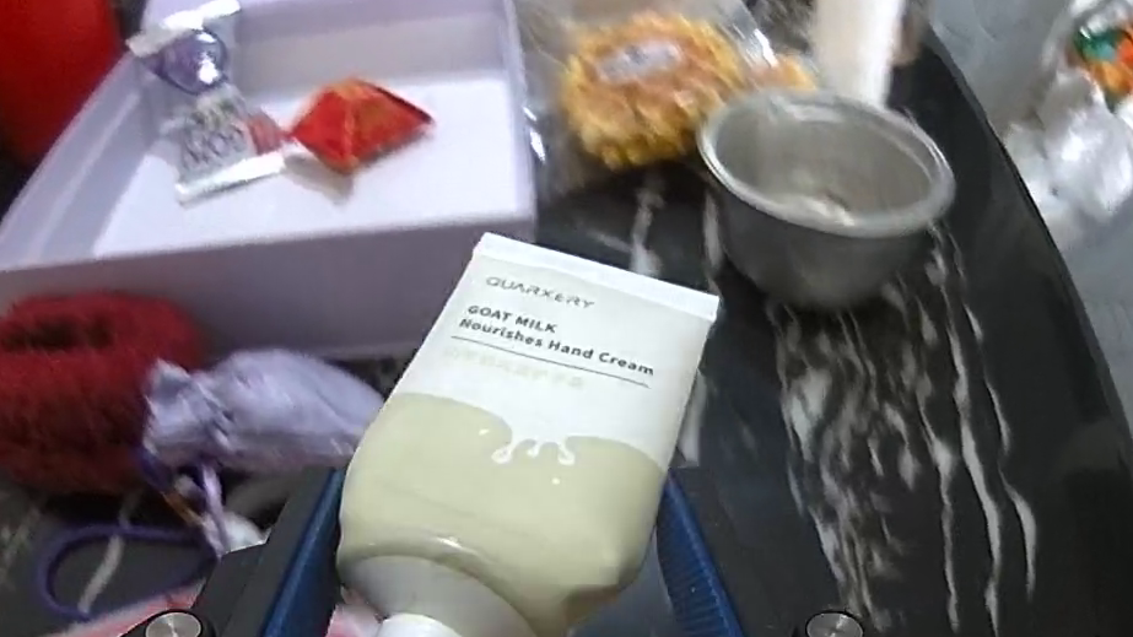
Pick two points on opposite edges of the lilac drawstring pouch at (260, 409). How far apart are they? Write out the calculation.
Real size ~ 3.6 cm
Endpoints: (256, 351), (266, 475)
Size in pixels = sqrt((266 - 256)**2 + (475 - 351)**2) = 124 px
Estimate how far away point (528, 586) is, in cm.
9.5
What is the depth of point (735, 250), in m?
0.278
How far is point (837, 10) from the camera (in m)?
0.349
